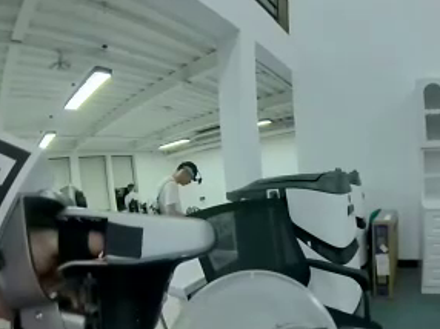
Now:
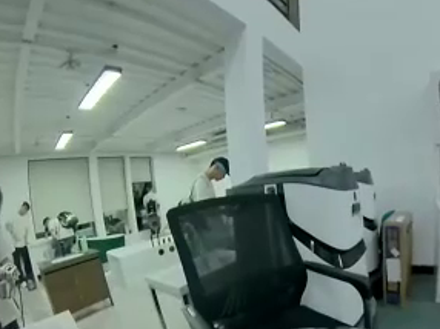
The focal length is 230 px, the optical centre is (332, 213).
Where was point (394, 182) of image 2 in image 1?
[380, 182]
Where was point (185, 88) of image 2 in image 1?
[172, 88]
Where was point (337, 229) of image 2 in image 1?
[335, 229]
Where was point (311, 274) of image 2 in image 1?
[314, 271]
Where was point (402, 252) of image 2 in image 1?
[390, 248]
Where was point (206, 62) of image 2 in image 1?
[195, 63]
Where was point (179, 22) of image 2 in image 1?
[171, 23]
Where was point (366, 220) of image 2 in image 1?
[358, 219]
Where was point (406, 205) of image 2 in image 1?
[392, 203]
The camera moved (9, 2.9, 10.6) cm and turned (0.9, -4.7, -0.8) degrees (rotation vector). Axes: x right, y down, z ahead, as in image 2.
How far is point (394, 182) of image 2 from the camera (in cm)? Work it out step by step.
Match in image 1: (380, 182)
Lens distortion: small
Corrected for the turn = (380, 182) rotated by (-0.9, 4.7, 0.8) degrees = (400, 186)
Disparity in x = 400 - 394 = 6 px, too small to triangulate
Depth: about 215.6 cm
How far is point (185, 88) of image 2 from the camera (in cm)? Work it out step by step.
Match in image 1: (172, 88)
Lens distortion: too large to triangulate
Depth: about 245.1 cm
